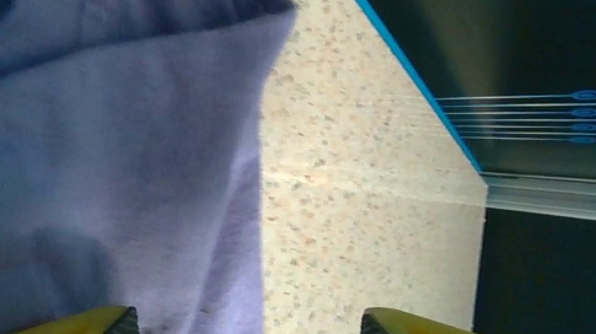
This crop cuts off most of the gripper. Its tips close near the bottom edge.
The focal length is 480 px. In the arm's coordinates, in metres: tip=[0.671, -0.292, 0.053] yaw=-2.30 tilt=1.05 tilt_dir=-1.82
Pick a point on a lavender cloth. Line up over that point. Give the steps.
Lavender cloth: pixel (58, 60)
Spot straight below the gripper: (134, 299)
Offset right in the image ~ -0.020 m
Offset up in the image ~ 0.052 m
Image right, in the arm's axes = (cos(yaw), sin(yaw)) = (cos(-2.30), sin(-2.30)) = (-0.666, -0.746)
Image up, in the arm's axes = (-sin(yaw), cos(yaw)) = (0.746, -0.666)
Move = offset right * image right + offset up * image up = -0.020 * (-0.666, -0.746) + 0.052 * (0.746, -0.666) = (0.052, -0.020) m
New position = tip + move = (0.671, -0.292) + (0.052, -0.020) = (0.723, -0.312) m
Distance to move = sqrt(0.052**2 + (-0.020)**2) = 0.056 m
Lined up already (within 0.02 m)? 0.056 >= 0.02, so no
